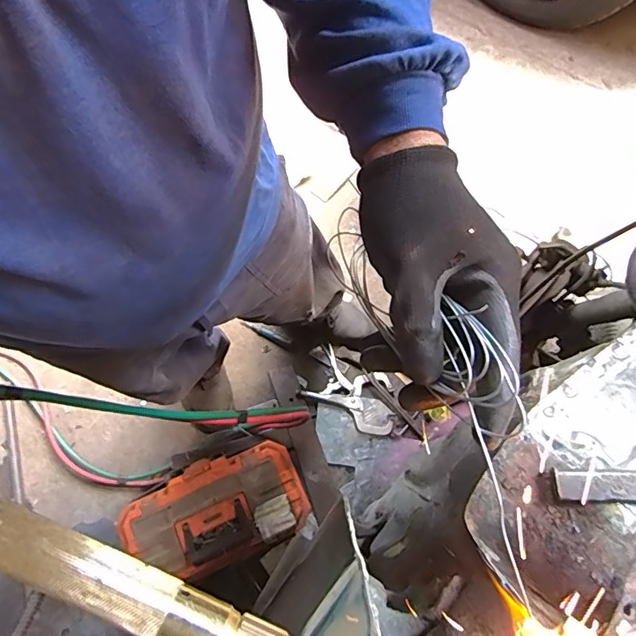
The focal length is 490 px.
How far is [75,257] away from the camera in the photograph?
0.922 feet

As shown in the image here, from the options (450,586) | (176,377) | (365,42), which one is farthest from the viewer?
(176,377)

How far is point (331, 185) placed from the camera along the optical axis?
152.9 centimetres

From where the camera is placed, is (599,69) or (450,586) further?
(599,69)

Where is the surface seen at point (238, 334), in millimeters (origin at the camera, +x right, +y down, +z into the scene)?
(-227, 47, 1393)

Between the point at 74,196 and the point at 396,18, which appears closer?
the point at 74,196

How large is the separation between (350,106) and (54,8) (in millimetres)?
172

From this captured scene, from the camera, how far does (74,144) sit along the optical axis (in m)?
0.220

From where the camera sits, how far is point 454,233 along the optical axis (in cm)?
26.3

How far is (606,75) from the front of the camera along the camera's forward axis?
1748mm

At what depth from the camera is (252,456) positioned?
42.85 inches

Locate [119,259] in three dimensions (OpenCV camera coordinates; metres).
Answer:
(-0.122, -0.036, 0.300)

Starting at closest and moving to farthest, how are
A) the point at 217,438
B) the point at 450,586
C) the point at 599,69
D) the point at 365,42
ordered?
the point at 365,42
the point at 450,586
the point at 217,438
the point at 599,69

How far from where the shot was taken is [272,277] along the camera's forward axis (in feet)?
2.136

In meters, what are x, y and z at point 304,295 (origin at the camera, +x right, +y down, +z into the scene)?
(-0.022, -0.038, 0.810)

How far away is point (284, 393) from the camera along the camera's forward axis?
1.308m

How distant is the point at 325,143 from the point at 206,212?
4.221 ft

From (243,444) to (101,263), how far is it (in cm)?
104.1

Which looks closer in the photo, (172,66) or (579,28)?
(172,66)

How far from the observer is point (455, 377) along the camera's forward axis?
0.886ft

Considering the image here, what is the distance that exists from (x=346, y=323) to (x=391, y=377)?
19.4cm

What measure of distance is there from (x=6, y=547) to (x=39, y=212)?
0.533 feet

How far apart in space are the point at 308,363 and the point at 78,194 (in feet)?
3.688
